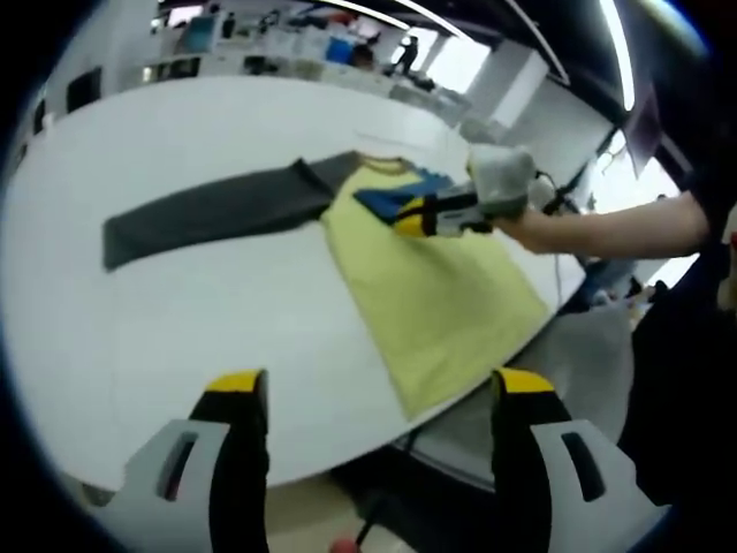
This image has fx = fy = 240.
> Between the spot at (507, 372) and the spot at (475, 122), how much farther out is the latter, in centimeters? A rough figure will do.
296cm
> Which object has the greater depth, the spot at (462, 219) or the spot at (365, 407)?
The spot at (462, 219)
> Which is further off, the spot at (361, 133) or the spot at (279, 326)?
The spot at (361, 133)
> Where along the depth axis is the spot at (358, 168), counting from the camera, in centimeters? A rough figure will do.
42cm
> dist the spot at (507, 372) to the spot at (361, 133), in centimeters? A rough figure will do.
62cm
